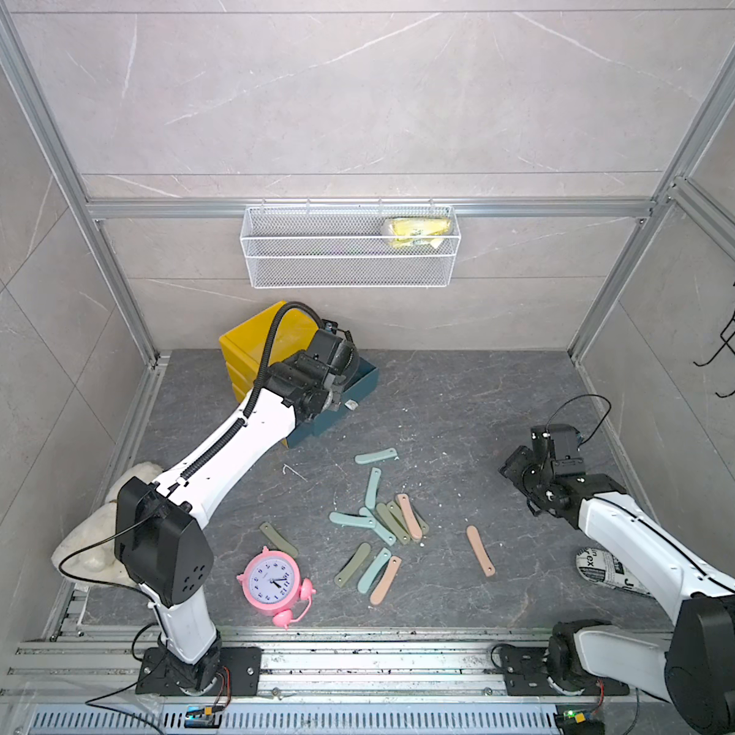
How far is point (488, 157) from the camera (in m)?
0.87
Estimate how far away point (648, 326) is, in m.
1.00
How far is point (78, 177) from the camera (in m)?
0.89
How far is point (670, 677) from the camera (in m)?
0.45
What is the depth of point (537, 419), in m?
1.10
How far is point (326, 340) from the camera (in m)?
0.63
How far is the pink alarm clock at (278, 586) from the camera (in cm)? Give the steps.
Edge pixels: (250, 557), (306, 614)
Physical size ≈ 14.3 cm
Size in the image = √((306 − 250)² + (614 − 557)²) = 80 px
Focal length ≈ 450 px
Distance from the camera = focal length × physical size / size in the image = 450 × 14.3 / 80 = 80.4 cm
